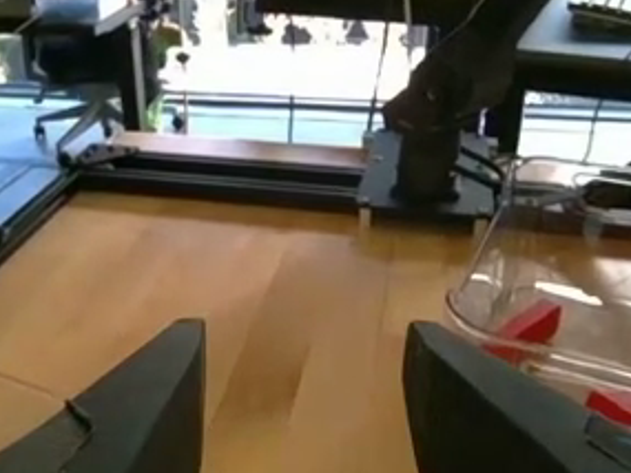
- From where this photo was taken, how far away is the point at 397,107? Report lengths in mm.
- The camera is 674 mm from the point at 397,107.
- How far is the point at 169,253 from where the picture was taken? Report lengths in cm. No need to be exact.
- About 66 cm from the camera.
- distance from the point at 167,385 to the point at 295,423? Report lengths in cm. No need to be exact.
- Around 40 cm, point to point.
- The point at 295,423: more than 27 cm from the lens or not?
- yes
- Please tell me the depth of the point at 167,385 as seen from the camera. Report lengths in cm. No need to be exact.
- I'd estimate 8 cm.
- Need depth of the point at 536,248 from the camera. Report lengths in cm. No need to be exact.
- Its depth is about 68 cm.
